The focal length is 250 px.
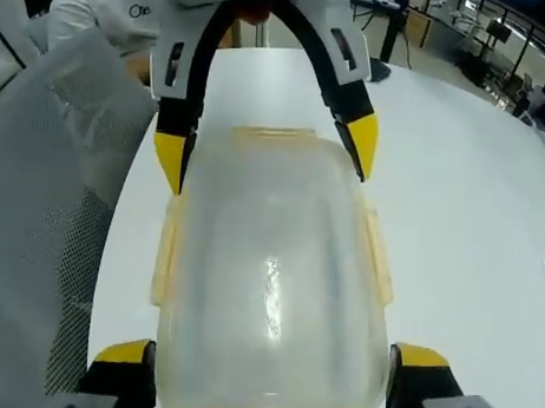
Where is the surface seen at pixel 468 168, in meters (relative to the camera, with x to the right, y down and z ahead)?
(0.294, -0.061, 0.285)

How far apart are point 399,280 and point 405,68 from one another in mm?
539

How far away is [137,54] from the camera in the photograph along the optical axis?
1.795 ft

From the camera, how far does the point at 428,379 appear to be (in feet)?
0.193

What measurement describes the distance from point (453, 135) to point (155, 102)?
48.1 cm

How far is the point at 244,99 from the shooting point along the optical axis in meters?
0.322

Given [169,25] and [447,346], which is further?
[447,346]

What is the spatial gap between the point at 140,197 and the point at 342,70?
0.679ft

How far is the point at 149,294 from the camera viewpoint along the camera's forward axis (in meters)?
0.169

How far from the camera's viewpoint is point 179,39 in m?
0.113

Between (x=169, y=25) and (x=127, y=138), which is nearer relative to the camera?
(x=169, y=25)

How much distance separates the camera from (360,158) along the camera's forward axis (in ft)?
0.506

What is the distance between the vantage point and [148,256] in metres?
0.187

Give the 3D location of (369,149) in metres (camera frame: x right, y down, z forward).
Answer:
(0.063, -0.036, 0.150)

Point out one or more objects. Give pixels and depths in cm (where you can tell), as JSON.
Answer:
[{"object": "table", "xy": [479, 219], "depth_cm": 23.1}, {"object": "chair", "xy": [6, 230]}]

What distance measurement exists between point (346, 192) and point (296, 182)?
3.6 cm

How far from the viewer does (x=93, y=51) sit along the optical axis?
0.207 metres

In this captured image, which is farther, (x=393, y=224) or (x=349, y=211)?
(x=393, y=224)
